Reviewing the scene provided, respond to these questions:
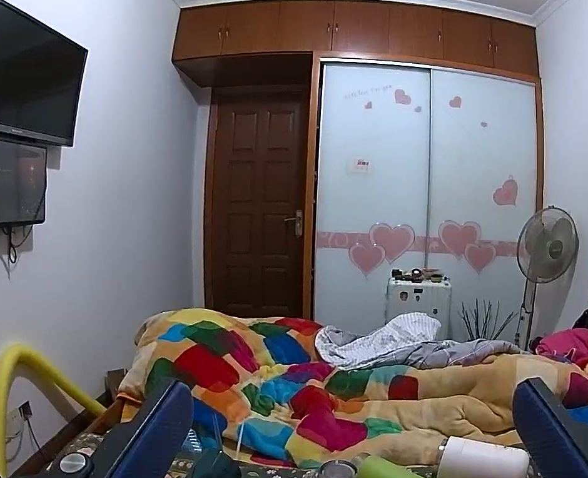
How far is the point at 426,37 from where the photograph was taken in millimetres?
2227

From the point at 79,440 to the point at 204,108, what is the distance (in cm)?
288.4

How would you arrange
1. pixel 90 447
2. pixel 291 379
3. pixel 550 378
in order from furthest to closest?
pixel 291 379 > pixel 550 378 > pixel 90 447

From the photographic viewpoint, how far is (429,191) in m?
2.315

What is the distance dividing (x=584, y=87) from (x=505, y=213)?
0.993 m

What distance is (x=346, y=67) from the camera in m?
2.359

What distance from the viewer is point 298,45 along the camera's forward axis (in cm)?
234.3

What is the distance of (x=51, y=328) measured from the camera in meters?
1.380

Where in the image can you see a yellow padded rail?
(1,402)

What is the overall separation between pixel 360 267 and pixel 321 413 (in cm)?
163.3

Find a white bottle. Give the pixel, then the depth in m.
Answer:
(484, 465), 0.422 m

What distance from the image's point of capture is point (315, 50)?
91.76 inches

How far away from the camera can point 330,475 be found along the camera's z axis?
434mm

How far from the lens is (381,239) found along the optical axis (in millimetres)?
2377

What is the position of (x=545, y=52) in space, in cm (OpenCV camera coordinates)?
(165.1, -135.3, 201.0)

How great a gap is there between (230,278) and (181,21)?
2083 millimetres

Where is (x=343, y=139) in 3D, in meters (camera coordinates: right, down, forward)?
(0.299, -0.638, 2.383)

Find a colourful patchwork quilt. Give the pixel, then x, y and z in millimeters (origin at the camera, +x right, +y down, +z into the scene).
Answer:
(303, 389), at (16, 394, 960)

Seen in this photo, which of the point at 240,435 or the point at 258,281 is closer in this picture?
the point at 240,435

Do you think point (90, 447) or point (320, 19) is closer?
point (90, 447)
